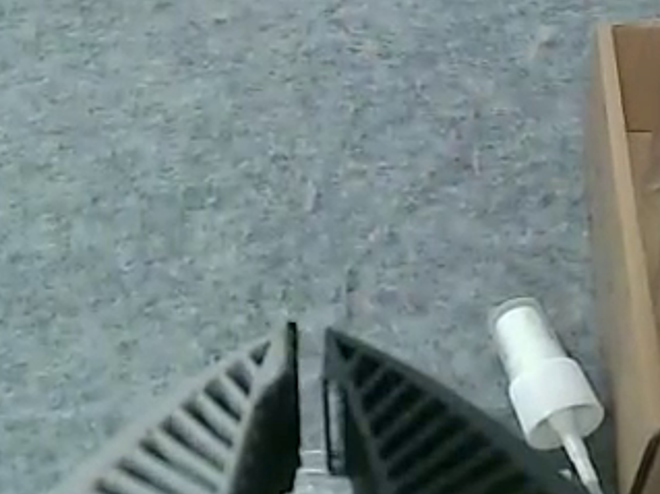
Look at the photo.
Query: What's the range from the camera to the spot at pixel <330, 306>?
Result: 36.4 centimeters
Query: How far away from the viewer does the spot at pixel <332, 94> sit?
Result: 42.7 centimeters
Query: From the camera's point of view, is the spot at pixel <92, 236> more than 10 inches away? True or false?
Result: True
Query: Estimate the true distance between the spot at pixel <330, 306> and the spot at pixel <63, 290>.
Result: 10.7 centimeters
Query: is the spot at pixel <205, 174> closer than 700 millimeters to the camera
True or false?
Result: True
